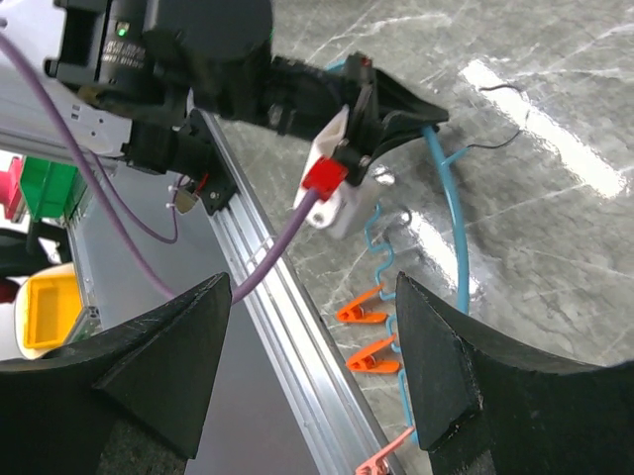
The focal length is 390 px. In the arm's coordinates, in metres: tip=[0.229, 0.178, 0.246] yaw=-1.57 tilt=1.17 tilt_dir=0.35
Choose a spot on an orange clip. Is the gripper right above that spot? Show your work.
Orange clip: pixel (362, 361)
Going straight down, the gripper lands at: (499, 293)
Error right in the picture ≈ -0.134 m
Error up in the picture ≈ -0.067 m
Picture right, in the arm's axes = (cos(yaw), sin(yaw)) = (cos(-1.57), sin(-1.57)) = (0.001, -1.000)
Picture up, in the arm's axes = (-sin(yaw), cos(yaw)) = (1.000, 0.001)
Move = error right * picture right + error up * picture up = -0.134 * (0.001, -1.000) + (-0.067) * (1.000, 0.001) = (-0.067, 0.134) m
Goal = tip + move = (0.229, 0.178) + (-0.067, 0.134) = (0.162, 0.312) m
Length of the move = sqrt((-0.067)^2 + 0.134^2) = 0.150 m
Lined up (within 0.02 m)? 0.150 >= 0.02, so no
